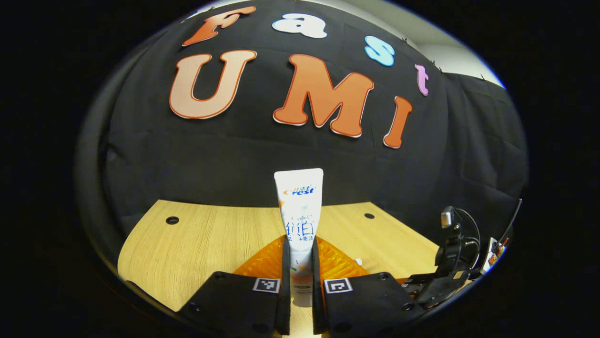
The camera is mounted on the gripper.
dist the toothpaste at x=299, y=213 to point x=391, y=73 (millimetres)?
849 millimetres
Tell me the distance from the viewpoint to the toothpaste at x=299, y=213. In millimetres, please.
116 millimetres
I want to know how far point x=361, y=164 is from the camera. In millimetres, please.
725 millimetres
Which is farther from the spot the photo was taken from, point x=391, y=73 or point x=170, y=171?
Point x=391, y=73
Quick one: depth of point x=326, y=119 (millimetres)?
555 millimetres
